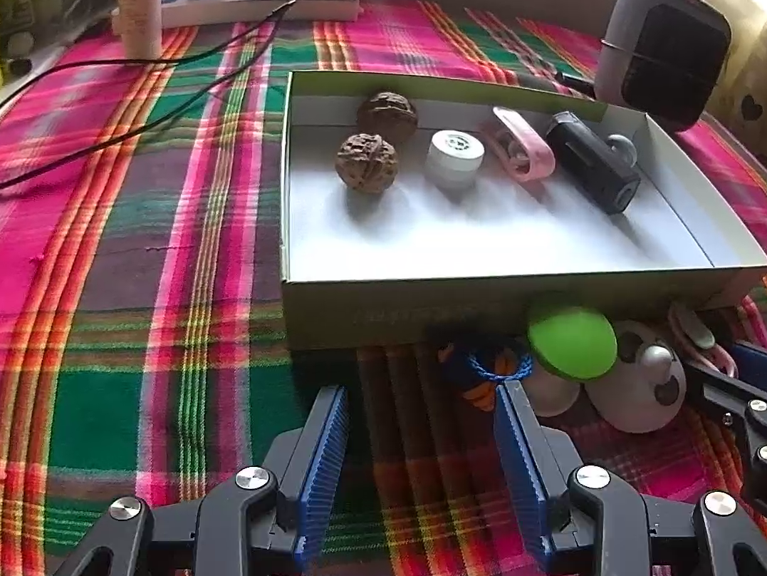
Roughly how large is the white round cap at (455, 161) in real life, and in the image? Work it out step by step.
True size ≈ 2.7 cm
Opposite edges: (427, 155), (479, 167)
Size in the image = √((479 − 427)² + (167 − 155)²) = 53 px
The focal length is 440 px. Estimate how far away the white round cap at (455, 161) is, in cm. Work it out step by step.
Distance from the camera = focal length × true size / size in the image = 440 × 2.7 / 53 = 22.4 cm
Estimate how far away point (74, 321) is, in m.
0.13
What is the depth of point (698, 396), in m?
0.15
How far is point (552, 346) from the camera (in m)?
0.13
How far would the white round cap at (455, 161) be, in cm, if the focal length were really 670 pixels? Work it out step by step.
Distance from the camera = focal length × true size / size in the image = 670 × 2.7 / 53 = 34.1 cm
